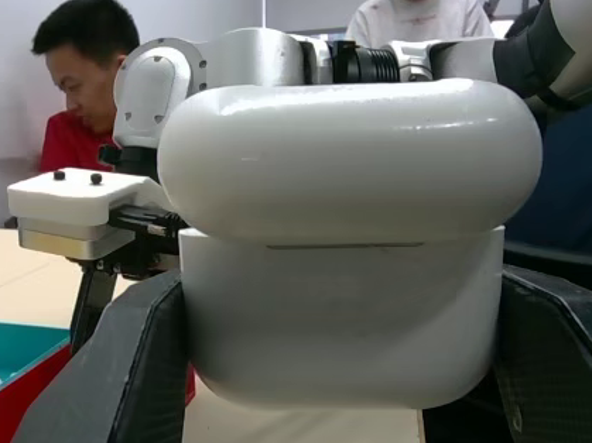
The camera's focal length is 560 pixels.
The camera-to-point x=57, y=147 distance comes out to 108.3 centimeters.
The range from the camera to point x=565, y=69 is 30.7 centimeters.
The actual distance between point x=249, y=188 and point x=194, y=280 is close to 2.2 centimeters.
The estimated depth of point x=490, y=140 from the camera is 7.2 centimeters.
